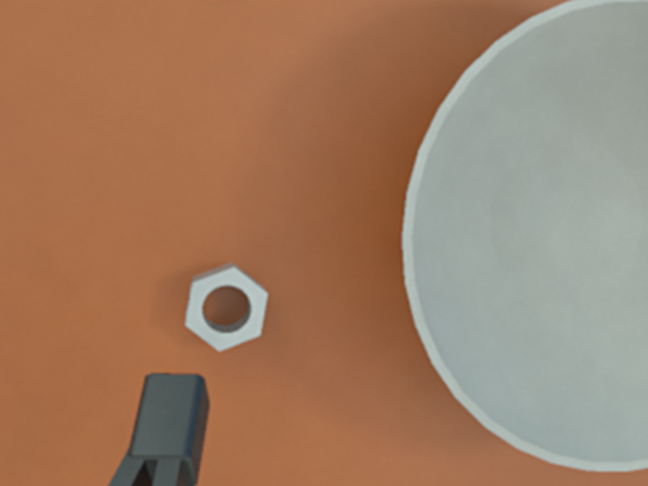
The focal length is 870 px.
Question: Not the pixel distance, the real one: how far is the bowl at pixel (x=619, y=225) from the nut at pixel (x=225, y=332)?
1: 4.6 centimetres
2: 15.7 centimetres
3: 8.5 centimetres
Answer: 2

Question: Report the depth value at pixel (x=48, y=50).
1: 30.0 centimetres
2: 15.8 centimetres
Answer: 1

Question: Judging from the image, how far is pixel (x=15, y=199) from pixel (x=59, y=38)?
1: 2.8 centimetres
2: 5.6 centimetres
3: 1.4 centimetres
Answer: 2

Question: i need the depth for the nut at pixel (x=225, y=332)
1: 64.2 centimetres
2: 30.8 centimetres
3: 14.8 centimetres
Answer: 2

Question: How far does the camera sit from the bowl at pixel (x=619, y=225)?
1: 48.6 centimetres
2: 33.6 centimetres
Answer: 2

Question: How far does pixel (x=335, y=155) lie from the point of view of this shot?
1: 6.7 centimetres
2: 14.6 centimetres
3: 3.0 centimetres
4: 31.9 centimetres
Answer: 4

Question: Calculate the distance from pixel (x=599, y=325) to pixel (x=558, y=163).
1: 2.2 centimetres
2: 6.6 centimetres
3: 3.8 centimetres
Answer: 2

